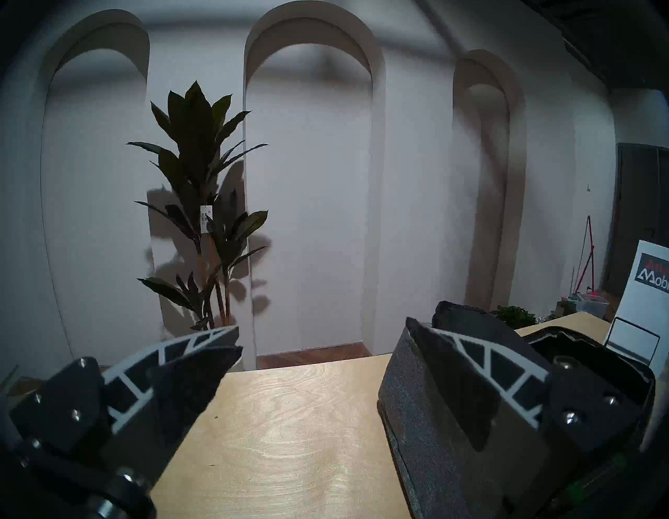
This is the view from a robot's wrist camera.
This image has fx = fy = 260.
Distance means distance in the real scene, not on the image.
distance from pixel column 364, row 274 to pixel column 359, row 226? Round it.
1 foot
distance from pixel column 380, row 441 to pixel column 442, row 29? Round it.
7 feet
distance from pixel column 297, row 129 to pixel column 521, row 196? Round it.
6 feet
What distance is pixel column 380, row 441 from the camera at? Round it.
1 foot
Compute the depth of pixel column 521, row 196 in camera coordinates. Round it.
6 feet
